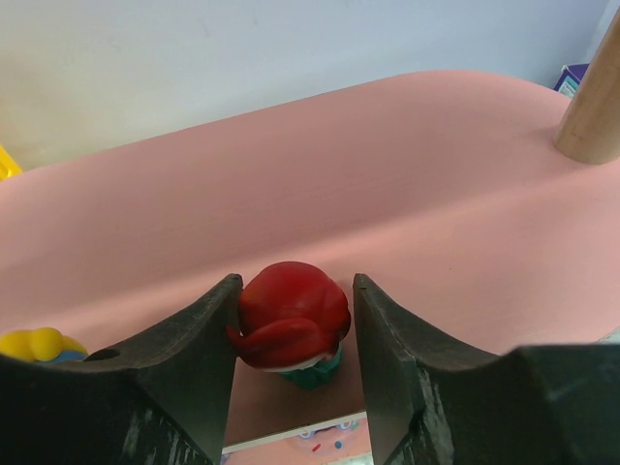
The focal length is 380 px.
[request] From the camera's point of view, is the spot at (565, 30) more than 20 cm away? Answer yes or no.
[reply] Yes
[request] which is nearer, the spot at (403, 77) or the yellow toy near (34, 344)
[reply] The yellow toy near (34, 344)
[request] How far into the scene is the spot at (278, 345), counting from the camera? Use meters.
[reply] Approx. 0.107 m
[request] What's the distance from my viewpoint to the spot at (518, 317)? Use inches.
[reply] Approx. 5.6 in
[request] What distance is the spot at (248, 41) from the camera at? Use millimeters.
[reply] Approx. 372 mm
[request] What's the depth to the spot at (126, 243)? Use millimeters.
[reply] Approx. 189 mm
